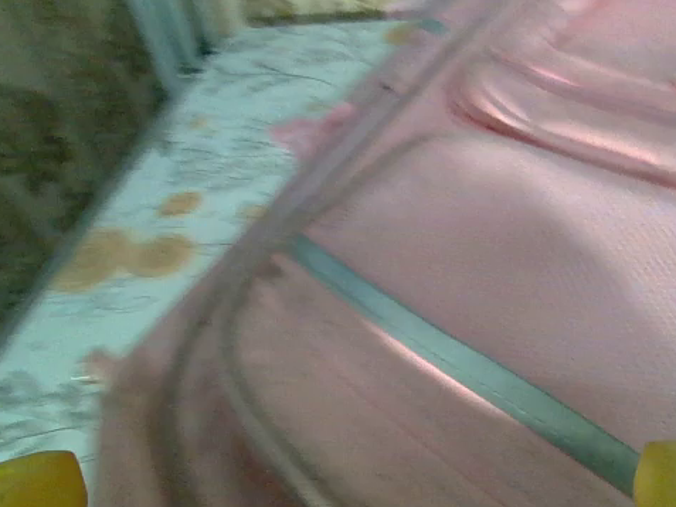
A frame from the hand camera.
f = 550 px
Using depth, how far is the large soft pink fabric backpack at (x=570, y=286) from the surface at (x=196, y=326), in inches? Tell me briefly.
About 4.9 inches apart.
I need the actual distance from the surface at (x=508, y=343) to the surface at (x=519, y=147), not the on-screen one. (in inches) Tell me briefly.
Estimated: 3.1 inches.
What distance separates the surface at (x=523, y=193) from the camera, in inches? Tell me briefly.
Roughly 7.2 inches from the viewpoint.
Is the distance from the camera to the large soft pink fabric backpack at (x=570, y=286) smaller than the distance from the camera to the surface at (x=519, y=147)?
Yes
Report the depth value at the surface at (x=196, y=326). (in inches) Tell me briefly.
Approximately 7.7 inches.
